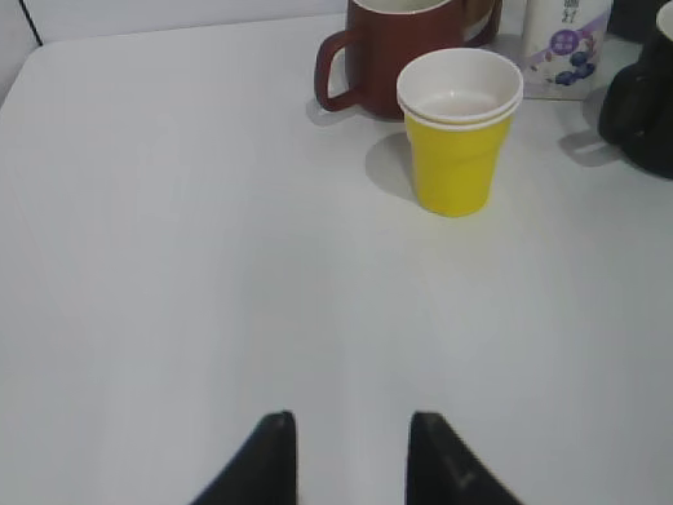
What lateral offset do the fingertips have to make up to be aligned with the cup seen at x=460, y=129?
Should be 6.5 cm right.
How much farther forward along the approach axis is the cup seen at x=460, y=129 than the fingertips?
That'd be 25.8 cm.
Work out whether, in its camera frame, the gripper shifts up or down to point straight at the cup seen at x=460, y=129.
Shift up.
